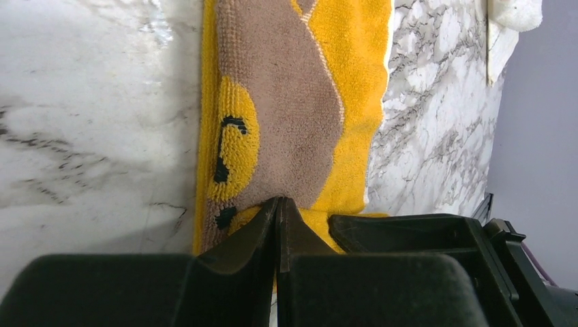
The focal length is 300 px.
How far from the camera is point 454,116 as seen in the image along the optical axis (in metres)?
0.38

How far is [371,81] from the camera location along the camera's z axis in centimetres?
17.5

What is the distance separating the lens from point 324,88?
0.15m

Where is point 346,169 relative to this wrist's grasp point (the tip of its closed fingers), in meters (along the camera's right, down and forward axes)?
(0.041, -0.017, 0.033)

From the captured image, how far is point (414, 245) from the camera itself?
0.17m

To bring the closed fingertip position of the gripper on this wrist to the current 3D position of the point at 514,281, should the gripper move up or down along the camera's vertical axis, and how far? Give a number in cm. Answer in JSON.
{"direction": "down", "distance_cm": 4.0}

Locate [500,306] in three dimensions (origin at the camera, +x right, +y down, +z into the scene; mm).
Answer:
(98, 65, 137)

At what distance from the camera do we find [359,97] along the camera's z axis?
0.17 m

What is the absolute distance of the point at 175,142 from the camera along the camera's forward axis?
0.11 meters

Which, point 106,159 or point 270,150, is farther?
point 270,150

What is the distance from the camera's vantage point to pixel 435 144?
34.4cm

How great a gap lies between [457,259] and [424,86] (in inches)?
7.41

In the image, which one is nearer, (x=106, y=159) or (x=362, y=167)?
(x=106, y=159)

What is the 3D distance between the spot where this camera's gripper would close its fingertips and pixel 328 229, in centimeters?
4.3

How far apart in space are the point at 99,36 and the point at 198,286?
87mm

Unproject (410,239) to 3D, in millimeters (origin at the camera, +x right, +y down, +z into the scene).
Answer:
(71, 43, 175)

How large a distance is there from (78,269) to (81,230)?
0.251ft

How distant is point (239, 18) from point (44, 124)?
75mm

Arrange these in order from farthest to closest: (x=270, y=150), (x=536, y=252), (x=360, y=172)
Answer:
(x=536, y=252)
(x=360, y=172)
(x=270, y=150)

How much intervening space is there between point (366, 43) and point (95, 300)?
179 millimetres

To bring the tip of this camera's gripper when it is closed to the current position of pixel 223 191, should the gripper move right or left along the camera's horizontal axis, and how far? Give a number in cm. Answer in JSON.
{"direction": "left", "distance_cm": 2.0}

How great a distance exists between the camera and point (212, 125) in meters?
0.12

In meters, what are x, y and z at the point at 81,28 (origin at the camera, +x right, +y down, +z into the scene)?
(-0.061, -0.040, 0.085)

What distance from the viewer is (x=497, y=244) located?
6.43 inches

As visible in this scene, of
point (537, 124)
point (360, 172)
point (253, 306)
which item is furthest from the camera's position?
point (537, 124)

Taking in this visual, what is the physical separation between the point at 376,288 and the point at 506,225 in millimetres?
175

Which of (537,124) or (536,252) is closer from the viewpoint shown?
(537,124)
